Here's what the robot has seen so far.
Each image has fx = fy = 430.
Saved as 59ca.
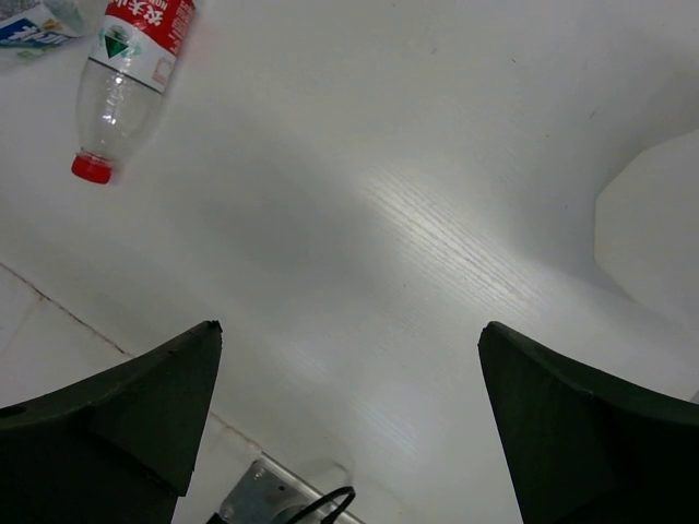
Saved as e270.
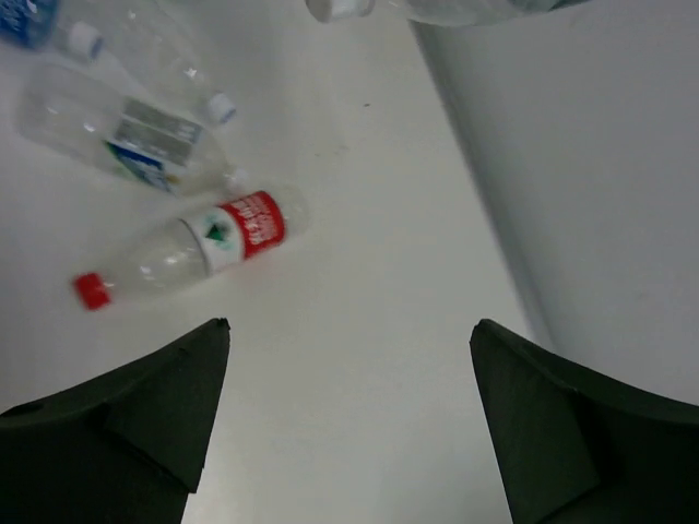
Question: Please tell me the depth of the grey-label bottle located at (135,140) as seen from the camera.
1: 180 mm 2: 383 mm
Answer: 2

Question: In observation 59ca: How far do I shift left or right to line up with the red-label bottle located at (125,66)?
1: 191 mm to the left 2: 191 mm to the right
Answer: 1

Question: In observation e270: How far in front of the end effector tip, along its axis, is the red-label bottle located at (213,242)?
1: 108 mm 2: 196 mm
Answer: 2

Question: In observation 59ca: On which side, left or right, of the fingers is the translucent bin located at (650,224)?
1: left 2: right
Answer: 2

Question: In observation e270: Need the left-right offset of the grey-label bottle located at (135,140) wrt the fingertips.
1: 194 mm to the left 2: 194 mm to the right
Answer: 1

